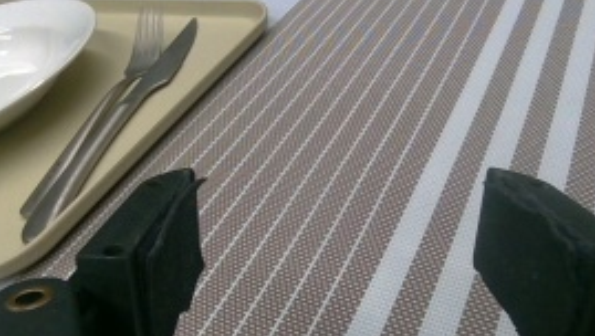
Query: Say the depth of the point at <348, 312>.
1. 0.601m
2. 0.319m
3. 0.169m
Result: 3
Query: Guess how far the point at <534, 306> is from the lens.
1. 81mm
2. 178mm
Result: 1
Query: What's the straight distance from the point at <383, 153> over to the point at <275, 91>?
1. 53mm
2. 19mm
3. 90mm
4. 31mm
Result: 3
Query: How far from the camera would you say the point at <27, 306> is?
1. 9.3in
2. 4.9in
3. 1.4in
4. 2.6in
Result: 4
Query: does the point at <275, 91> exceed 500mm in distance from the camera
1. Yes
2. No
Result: 2
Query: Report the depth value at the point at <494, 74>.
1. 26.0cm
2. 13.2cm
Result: 1
